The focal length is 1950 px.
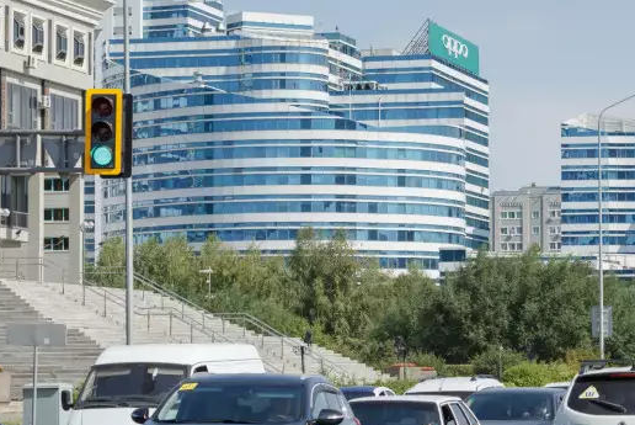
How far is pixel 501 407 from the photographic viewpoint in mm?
30796

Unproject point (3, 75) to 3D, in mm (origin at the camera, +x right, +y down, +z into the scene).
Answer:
(-12581, -5471, 78564)

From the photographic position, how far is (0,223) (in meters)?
78.8

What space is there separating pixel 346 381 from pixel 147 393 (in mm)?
34358

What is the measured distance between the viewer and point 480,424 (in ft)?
94.8

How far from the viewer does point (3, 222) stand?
78955 millimetres

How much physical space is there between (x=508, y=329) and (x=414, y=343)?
5.79 m

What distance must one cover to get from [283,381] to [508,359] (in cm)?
5064

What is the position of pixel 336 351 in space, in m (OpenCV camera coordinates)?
(0.72, 5.24, 73.41)

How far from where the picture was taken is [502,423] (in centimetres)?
3006

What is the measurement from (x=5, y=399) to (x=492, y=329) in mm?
27219

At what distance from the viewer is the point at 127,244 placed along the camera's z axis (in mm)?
42462

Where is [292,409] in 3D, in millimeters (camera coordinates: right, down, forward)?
(-254, 1989, 19714)

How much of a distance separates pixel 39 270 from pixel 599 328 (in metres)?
27.3

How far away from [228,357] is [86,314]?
32.4 meters

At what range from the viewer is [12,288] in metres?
62.2

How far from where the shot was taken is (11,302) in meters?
60.8

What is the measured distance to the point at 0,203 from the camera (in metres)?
79.0
